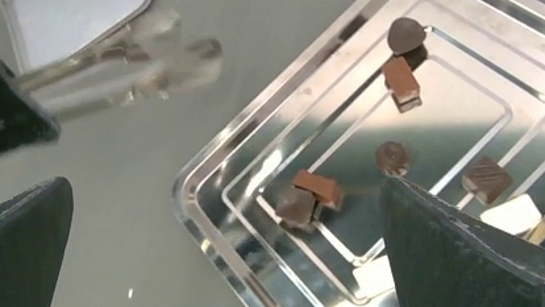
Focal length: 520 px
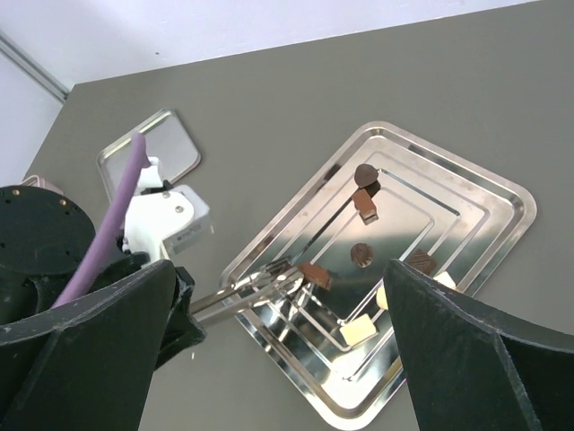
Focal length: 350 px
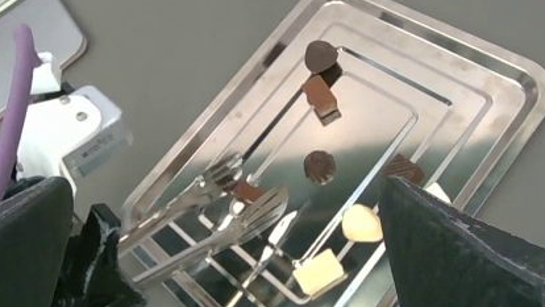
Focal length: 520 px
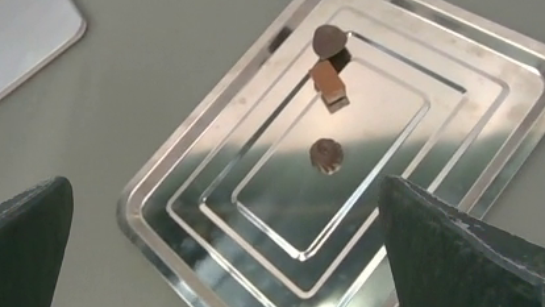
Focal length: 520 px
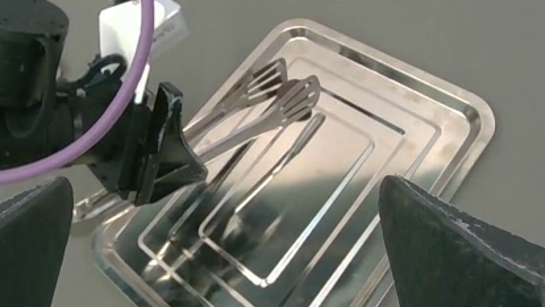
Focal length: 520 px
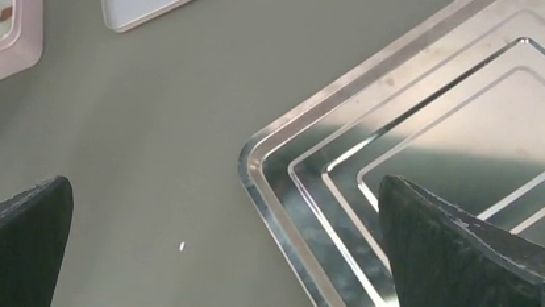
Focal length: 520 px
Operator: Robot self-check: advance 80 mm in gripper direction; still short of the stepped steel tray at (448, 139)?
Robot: Yes.
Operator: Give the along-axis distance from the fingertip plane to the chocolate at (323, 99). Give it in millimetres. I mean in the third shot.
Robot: 241
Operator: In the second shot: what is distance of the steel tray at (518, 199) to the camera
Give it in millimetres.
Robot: 409
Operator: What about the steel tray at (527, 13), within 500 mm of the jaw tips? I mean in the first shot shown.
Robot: Yes.
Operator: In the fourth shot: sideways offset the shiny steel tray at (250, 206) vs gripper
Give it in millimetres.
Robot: 16 right
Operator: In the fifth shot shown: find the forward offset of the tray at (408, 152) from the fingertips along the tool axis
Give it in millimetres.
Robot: 206
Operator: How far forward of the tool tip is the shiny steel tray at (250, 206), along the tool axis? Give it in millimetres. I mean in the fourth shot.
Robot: 148
